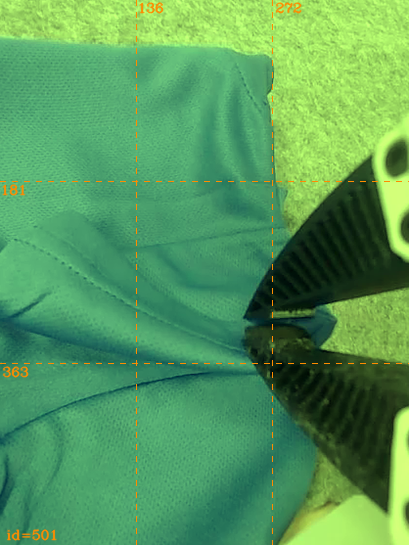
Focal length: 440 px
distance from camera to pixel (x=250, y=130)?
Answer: The depth is 181 mm.
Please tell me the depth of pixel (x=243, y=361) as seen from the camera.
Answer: 144 mm from the camera.
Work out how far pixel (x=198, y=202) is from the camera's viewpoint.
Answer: I'd say 173 mm.
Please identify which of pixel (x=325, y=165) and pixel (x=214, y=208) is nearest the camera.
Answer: Closer: pixel (x=214, y=208)
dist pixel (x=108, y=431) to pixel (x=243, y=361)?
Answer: They're about 50 mm apart.
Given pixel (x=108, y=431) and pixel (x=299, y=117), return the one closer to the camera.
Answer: Pixel (x=108, y=431) is closer.
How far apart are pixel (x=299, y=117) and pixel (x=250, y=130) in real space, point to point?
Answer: My estimate is 75 mm.
